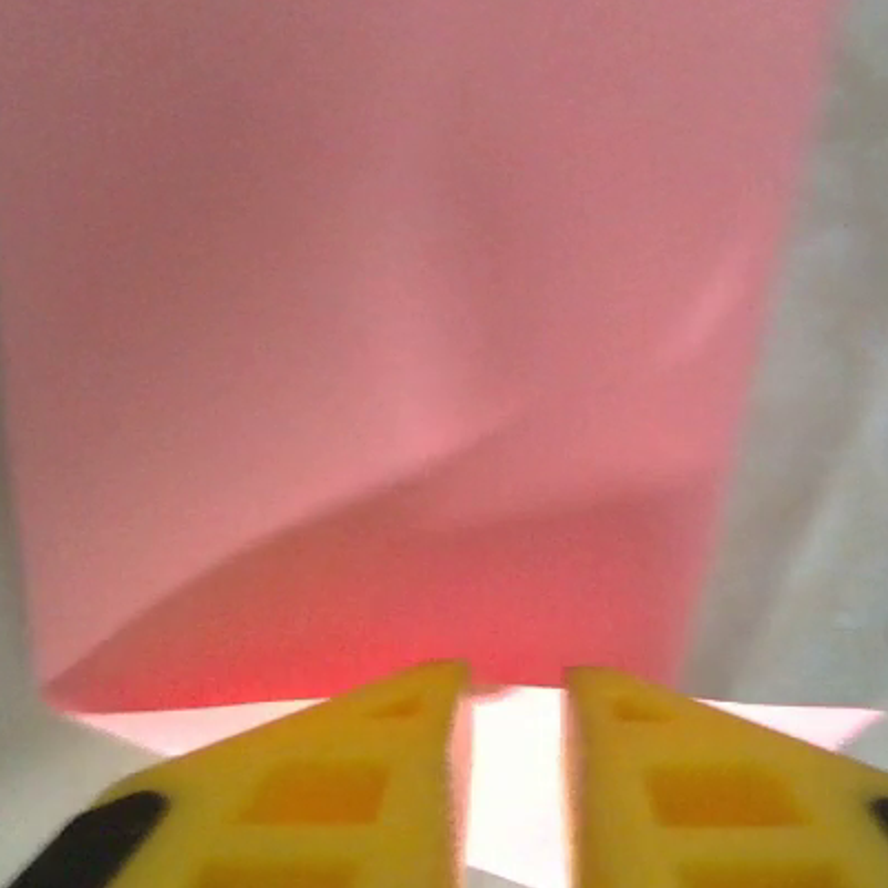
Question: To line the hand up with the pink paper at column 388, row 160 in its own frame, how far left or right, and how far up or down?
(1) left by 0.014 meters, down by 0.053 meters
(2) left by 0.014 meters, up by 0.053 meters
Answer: (2)

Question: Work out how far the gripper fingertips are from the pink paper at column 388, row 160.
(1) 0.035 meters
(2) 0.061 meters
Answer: (2)

